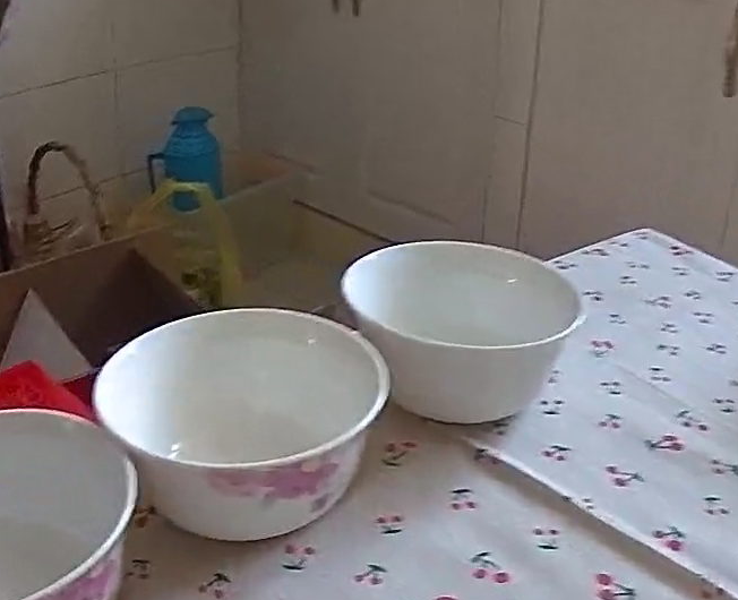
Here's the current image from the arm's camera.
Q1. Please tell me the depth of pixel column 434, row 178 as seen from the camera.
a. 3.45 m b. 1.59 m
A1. b

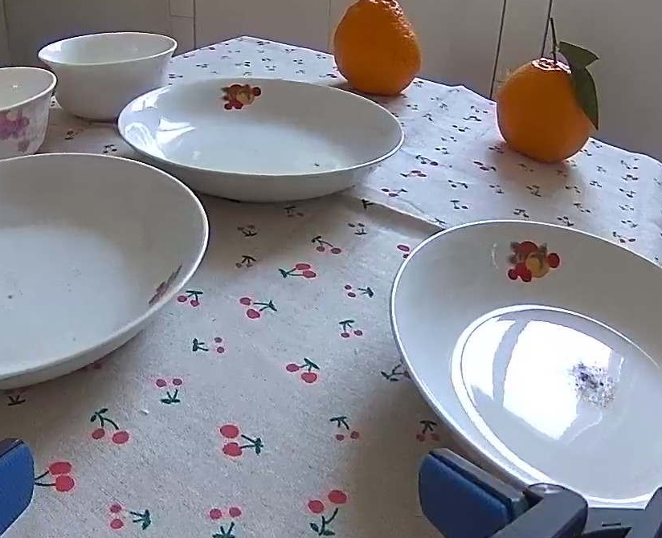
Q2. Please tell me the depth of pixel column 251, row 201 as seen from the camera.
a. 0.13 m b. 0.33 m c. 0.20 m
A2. b

